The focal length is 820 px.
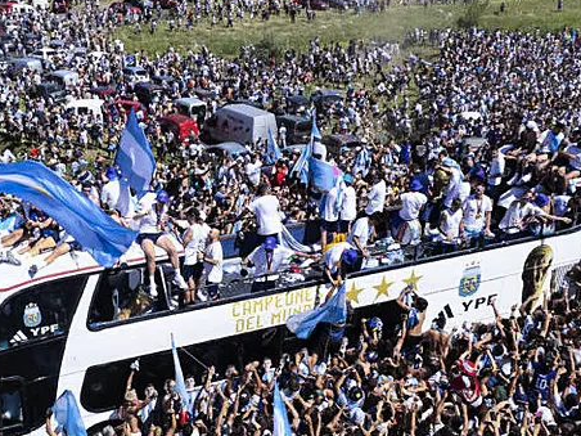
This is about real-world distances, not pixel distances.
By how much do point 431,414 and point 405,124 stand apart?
67.2 feet

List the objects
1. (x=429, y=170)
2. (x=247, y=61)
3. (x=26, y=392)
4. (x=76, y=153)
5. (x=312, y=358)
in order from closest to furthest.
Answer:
(x=26, y=392), (x=312, y=358), (x=429, y=170), (x=76, y=153), (x=247, y=61)

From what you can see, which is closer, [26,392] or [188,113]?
[26,392]

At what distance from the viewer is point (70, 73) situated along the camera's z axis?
31.4 m

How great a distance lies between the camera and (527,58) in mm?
35461

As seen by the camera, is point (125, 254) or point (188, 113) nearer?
point (125, 254)

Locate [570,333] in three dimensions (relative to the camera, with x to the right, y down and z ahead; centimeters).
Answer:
(362, 153, 1141)

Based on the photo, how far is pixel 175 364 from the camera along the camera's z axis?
9342 millimetres

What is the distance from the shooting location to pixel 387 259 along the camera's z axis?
439 inches

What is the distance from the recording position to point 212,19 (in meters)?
49.5

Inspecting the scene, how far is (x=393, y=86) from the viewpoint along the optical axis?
33.0 metres

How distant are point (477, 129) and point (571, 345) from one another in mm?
15670

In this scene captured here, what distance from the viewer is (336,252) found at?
1046 centimetres

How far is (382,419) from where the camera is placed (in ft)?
30.6

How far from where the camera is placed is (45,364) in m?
8.71

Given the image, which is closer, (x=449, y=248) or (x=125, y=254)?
(x=125, y=254)

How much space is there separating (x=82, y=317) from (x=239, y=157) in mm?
13084

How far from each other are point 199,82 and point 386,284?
2233cm

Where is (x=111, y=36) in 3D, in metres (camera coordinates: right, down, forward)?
(-9.45, -9.59, 42.55)

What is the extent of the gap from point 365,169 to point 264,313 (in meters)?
9.72

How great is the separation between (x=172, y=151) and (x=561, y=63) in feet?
55.6

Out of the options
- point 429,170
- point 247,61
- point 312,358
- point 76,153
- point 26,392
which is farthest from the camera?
point 247,61

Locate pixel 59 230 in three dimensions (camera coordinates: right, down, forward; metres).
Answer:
(-2.86, 0.16, 9.91)
